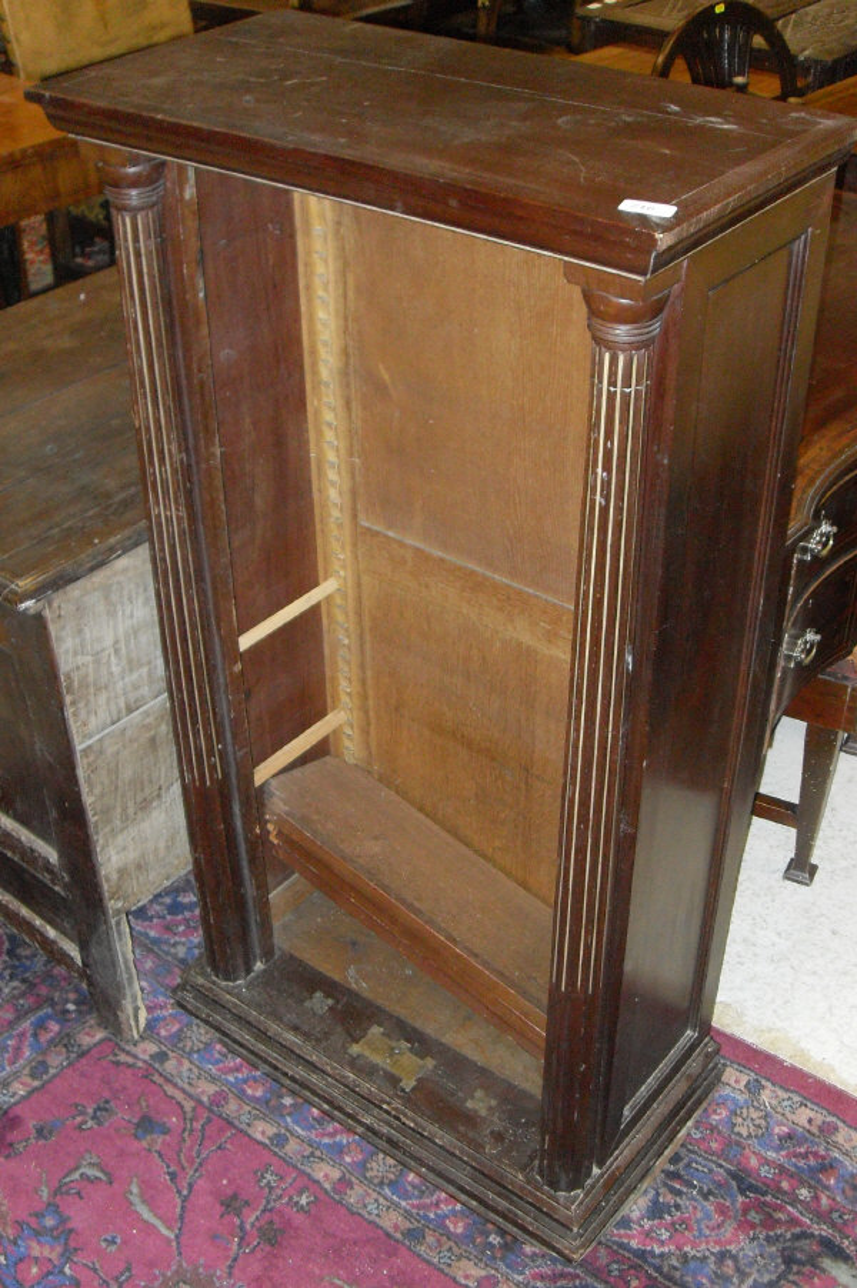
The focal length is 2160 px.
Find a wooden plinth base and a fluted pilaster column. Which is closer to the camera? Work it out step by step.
Wooden plinth base: at (430, 1098), depth ~ 288.8 cm
Fluted pilaster column: at (599, 727), depth ~ 235.8 cm
Depths: 235.8 < 288.8
Closer: fluted pilaster column
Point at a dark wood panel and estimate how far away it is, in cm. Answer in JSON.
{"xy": [700, 654], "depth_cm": 247.0}
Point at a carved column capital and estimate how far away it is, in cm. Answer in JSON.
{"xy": [624, 320], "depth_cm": 210.6}
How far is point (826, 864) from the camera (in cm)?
345.2
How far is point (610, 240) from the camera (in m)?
2.06
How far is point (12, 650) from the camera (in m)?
2.75
